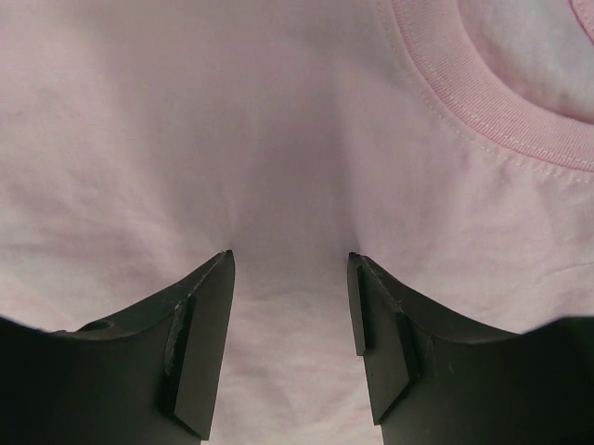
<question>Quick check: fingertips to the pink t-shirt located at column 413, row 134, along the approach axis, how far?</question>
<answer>About 3.6 centimeters.</answer>
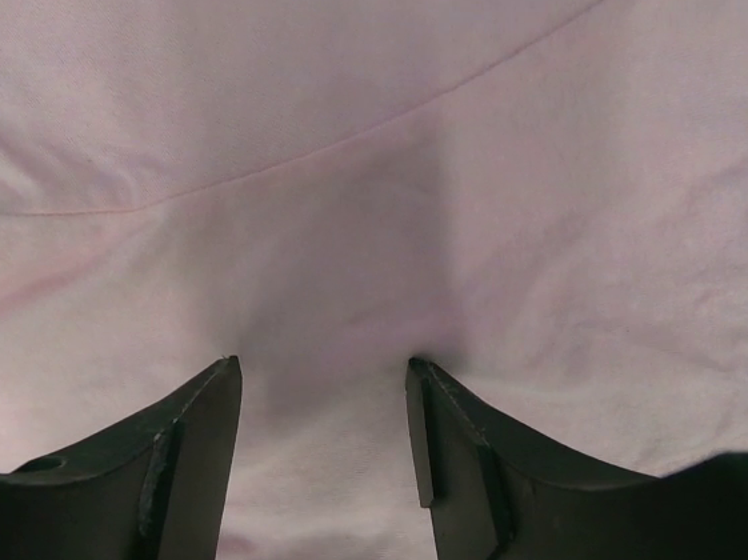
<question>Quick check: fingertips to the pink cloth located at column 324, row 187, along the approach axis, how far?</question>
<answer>About 3.1 centimeters.</answer>
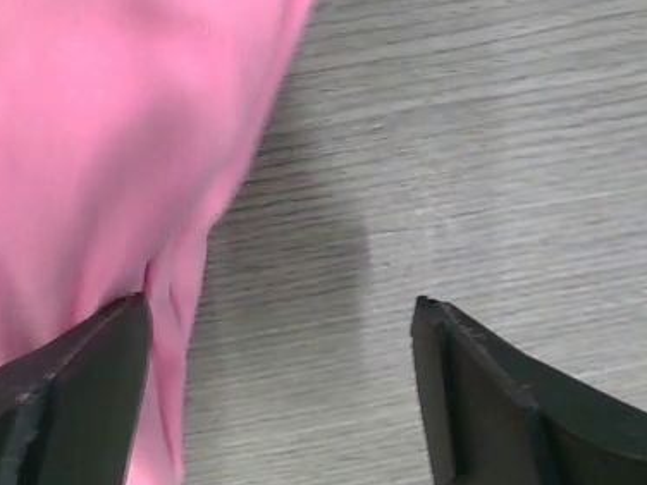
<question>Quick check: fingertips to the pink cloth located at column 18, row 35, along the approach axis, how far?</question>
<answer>About 3.5 centimeters.</answer>
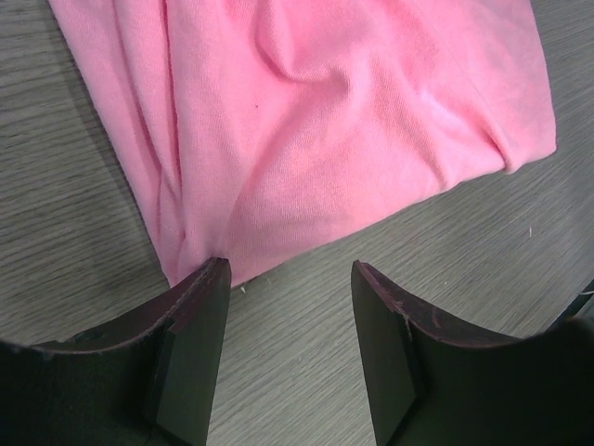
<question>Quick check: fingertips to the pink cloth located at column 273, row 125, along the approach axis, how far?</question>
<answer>About 3.7 centimeters.</answer>
